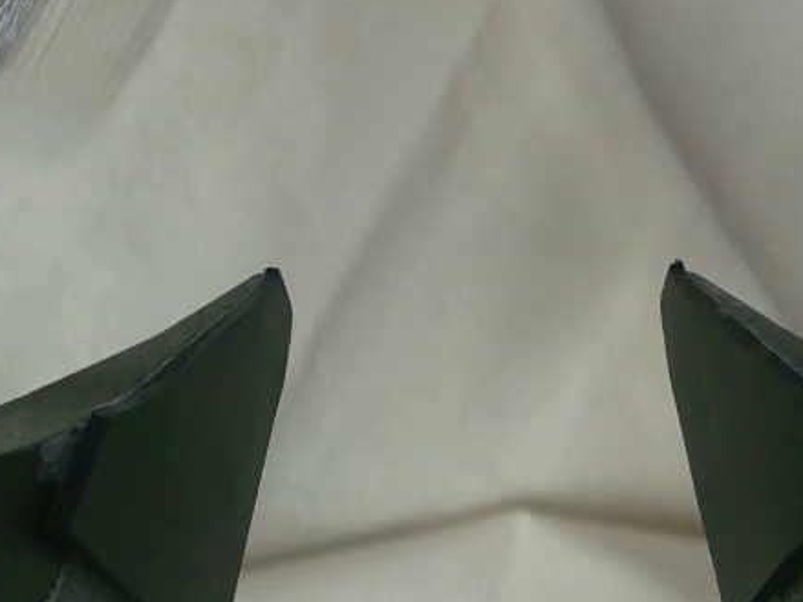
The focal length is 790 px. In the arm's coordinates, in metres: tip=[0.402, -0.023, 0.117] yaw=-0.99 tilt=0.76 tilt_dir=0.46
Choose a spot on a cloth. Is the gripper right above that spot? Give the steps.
Cloth: pixel (522, 70)
Going straight down, the gripper lands at: (441, 211)
Offset right in the image ≈ 0.025 m
Offset up in the image ≈ 0.043 m
Image right, in the arm's axes = (cos(yaw), sin(yaw)) = (cos(-0.99), sin(-0.99)) = (0.549, -0.836)
Image up, in the arm's axes = (-sin(yaw), cos(yaw)) = (0.836, 0.549)
Move = offset right × image right + offset up × image up = 0.025 × (0.549, -0.836) + 0.043 × (0.836, 0.549) = (0.050, 0.003) m
Goal = tip + move = (0.402, -0.023) + (0.050, 0.003) = (0.452, -0.020) m
Length of the move = √(0.050² + 0.003²) = 0.050 m
Lined up (within 0.02 m)? 0.050 ≥ 0.02, so no
